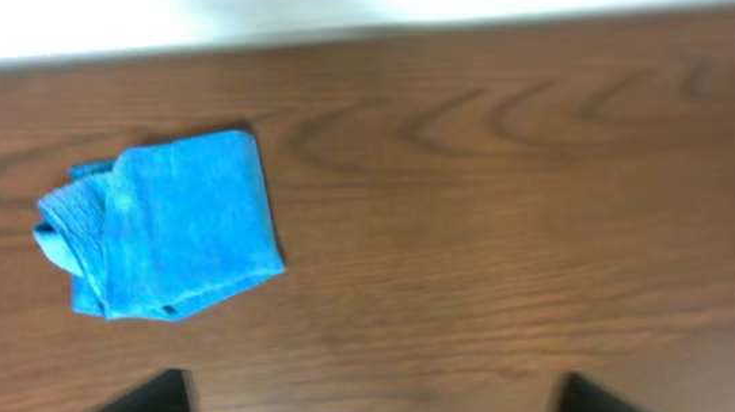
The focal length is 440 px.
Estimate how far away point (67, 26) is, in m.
0.374
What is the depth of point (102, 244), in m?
0.336
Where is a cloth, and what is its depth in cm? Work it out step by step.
Position in the image: (155, 228)
Edges: (47, 258), (267, 208)
Size in the image = √((267 - 47)² + (258 - 208)²) = 226 px
Physical size ≈ 17.8 cm
Distance from the camera = focal length × physical size / size in the image = 440 × 17.8 / 226 = 34.7 cm
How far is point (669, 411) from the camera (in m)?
0.426
